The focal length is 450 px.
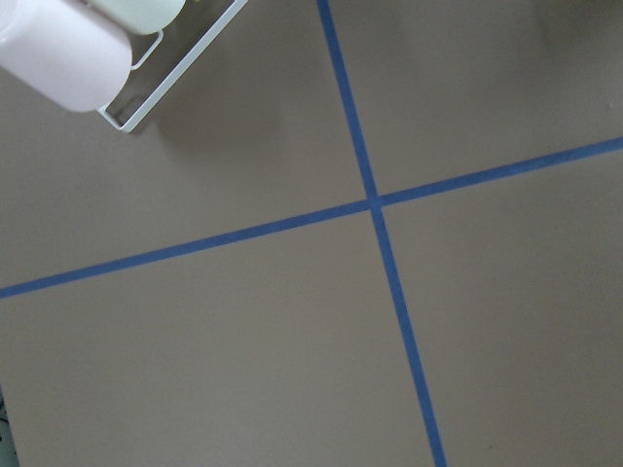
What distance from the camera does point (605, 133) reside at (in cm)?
37.1

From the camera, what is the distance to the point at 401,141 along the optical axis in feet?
1.285

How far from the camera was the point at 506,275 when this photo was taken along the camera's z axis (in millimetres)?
382

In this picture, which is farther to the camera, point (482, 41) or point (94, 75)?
point (482, 41)

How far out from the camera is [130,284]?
425mm

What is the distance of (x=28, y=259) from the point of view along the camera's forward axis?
0.438 m

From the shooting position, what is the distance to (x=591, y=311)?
374 millimetres

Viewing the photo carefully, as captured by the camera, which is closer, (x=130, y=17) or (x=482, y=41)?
(x=130, y=17)

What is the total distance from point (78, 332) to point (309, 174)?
26.6 centimetres

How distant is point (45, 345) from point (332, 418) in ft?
0.930

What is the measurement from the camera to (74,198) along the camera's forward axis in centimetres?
43.1

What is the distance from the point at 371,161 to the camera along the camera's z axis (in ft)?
1.297

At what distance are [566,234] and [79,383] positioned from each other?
0.460 m

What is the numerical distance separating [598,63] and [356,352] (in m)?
0.315

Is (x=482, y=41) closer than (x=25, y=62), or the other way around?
(x=25, y=62)

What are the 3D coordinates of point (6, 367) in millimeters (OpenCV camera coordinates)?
(-300, 129, 442)

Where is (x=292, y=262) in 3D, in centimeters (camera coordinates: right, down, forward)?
(-1.7, 2.3, 40.5)

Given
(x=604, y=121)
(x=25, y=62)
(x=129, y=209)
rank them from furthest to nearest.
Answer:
(x=129, y=209) > (x=604, y=121) > (x=25, y=62)

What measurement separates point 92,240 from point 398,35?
336 mm

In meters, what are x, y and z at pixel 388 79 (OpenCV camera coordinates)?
(0.067, -0.136, 0.393)

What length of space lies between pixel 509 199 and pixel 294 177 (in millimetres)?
185

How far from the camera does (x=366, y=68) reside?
1.295 ft

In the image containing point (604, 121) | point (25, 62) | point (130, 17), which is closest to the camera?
point (25, 62)
